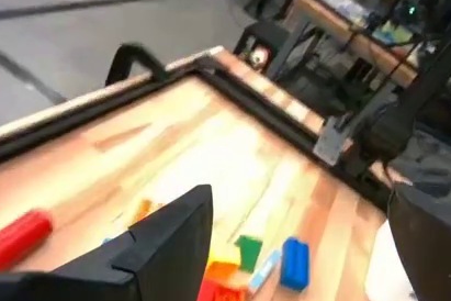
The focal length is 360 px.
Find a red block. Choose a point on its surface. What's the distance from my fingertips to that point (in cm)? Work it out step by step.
Where the fingertips would meet: at (299, 203), depth ~ 11.0 cm
Red block: at (10, 241), depth ~ 29.8 cm
Forward = object depth - fingertip depth = 29.8 - 11.0 = 18.8 cm
Right of the fingertips ~ -22.8 cm
Down from the fingertips ~ 6.6 cm
Straight-line distance = sqrt(forward**2 + right**2 + down**2) = sqrt(18.8**2 + (-22.8)**2 + 6.6**2) = 30.3 cm
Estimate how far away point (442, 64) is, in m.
0.56
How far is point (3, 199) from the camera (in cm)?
34.8
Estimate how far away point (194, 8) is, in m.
3.56
